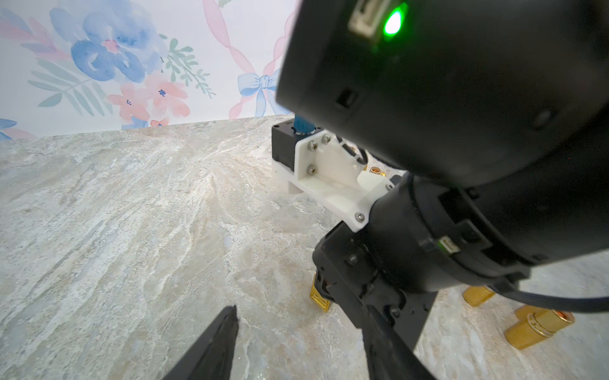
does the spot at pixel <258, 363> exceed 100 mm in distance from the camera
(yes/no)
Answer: yes
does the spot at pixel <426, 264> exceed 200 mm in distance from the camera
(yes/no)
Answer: no
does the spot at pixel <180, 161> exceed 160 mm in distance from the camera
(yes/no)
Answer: yes
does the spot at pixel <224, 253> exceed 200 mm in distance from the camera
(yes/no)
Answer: yes
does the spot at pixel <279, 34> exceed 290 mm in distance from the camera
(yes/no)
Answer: yes
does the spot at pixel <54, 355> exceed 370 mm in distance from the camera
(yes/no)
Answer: no
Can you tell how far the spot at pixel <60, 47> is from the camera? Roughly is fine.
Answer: 365 mm
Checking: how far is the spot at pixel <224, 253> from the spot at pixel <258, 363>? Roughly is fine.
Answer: 117 mm
